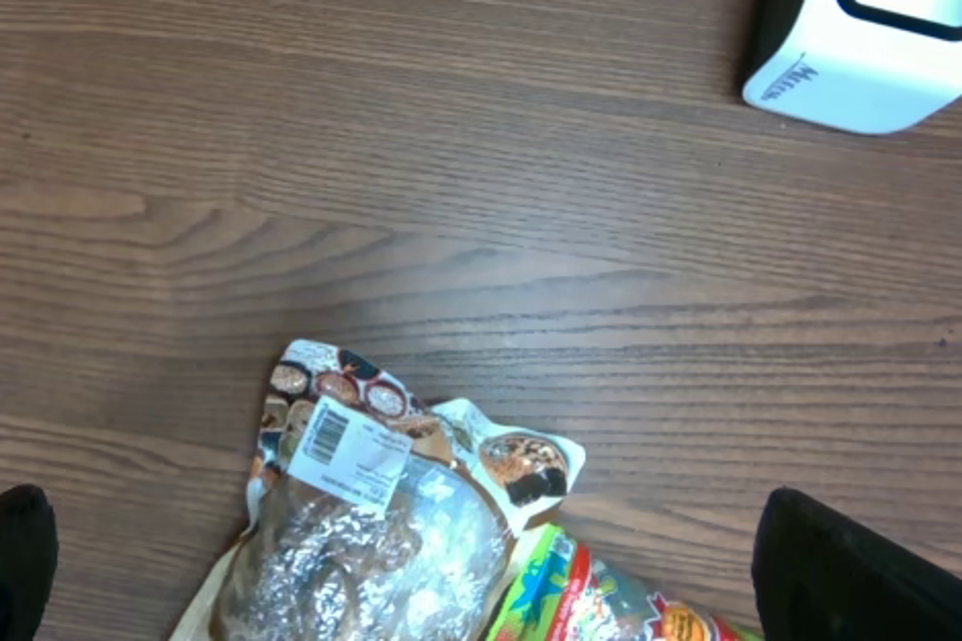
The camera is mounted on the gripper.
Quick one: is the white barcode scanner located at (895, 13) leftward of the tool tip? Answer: no
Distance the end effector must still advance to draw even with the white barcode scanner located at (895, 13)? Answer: 253 mm
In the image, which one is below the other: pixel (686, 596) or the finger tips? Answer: pixel (686, 596)
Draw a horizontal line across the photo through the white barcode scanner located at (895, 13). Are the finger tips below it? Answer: yes
